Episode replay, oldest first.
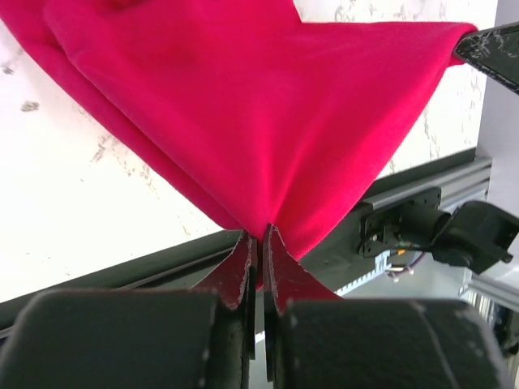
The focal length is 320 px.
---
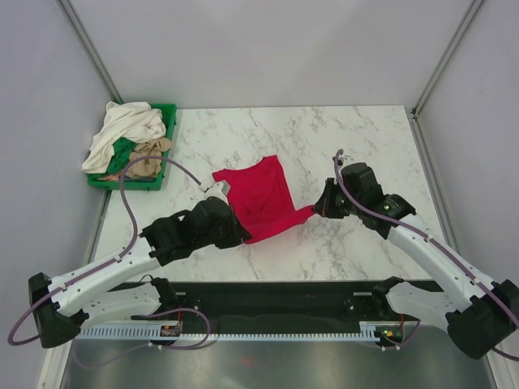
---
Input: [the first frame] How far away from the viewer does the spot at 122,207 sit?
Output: approx. 27.2 centimeters
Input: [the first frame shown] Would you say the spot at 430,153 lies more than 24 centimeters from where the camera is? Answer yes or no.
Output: yes
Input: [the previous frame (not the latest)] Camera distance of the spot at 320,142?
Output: approx. 17.6 centimeters
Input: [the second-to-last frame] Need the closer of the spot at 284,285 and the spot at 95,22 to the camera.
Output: the spot at 284,285
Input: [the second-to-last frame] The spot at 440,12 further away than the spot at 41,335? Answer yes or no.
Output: yes
